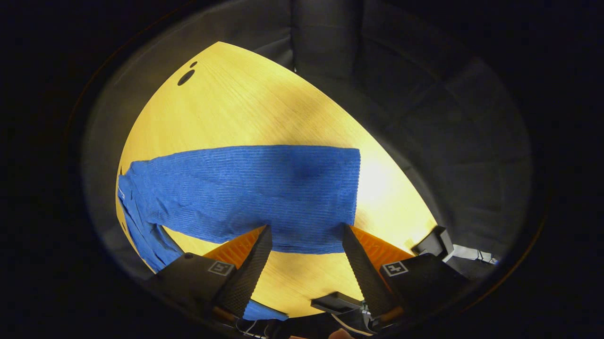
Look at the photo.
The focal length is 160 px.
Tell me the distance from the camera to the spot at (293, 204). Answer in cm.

15.2 centimetres

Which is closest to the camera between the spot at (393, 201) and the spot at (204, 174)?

the spot at (393, 201)

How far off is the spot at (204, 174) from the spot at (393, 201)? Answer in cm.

23.1 centimetres

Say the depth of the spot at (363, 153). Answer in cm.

14.8 centimetres

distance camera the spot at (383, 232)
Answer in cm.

13.9 centimetres

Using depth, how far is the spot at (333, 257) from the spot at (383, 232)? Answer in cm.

6.6 centimetres

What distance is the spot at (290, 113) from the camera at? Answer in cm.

16.2 centimetres

